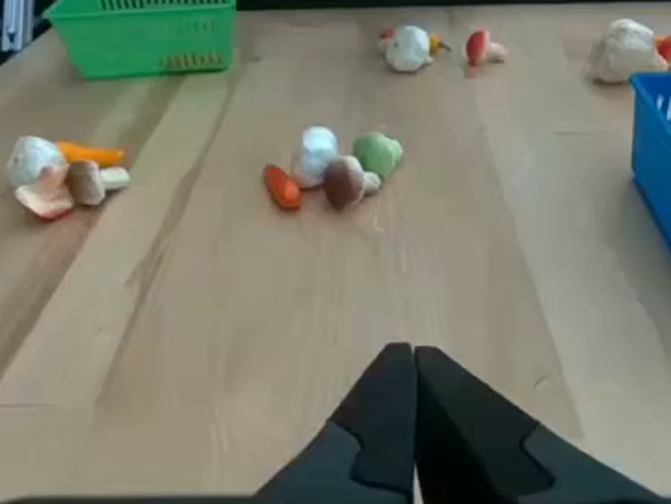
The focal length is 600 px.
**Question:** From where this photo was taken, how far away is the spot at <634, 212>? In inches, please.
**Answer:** 13.0 inches

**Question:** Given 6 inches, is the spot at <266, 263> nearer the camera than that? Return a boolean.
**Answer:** false

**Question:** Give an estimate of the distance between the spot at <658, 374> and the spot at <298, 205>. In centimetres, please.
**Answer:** 20.3 centimetres

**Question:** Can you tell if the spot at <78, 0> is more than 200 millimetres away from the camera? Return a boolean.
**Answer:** true

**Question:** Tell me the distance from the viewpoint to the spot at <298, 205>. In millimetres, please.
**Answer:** 346 millimetres

